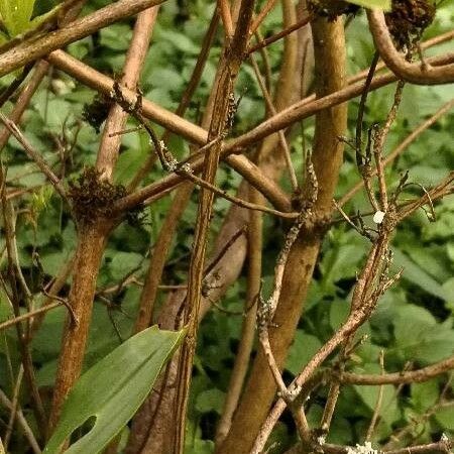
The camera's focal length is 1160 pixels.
Operator: Does the green moss clump near 93,196 measure less than 2 cm from side to side?
a: No b: Yes
Robot: a
Operator: Can I get the width of the vertical stem near 95,228?
Robot: 2.4 cm
Operator: Estimate the camera's range to the vertical stem near 95,228.
a: 170.7 cm b: 291.0 cm c: 100.1 cm
Robot: c
Operator: Estimate the thin twig near 279,34's real width, not how big it looks in the image.
Robot: 0.4 cm
Operator: Could you tell me the width of the green leaf near 210,401?
a: 3.7 cm b: 7.8 cm
Robot: a
